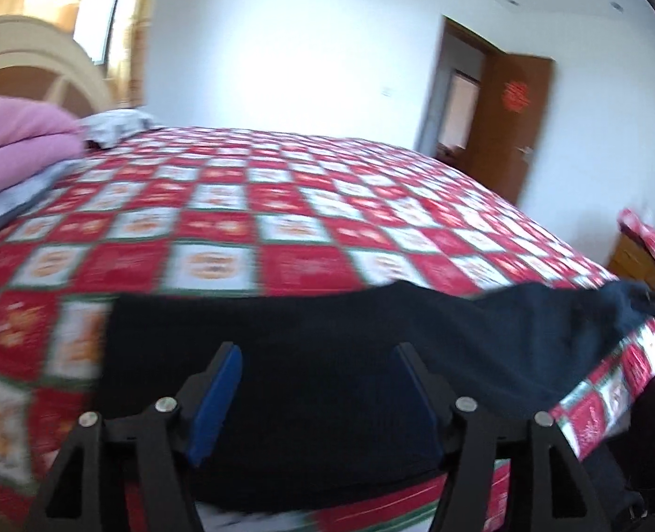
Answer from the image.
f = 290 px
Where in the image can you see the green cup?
I don't see the green cup anywhere in the frame.

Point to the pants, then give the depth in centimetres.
(323,353), 18 cm

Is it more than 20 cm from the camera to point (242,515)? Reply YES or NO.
NO

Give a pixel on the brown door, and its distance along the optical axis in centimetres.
(510,119), 218 cm

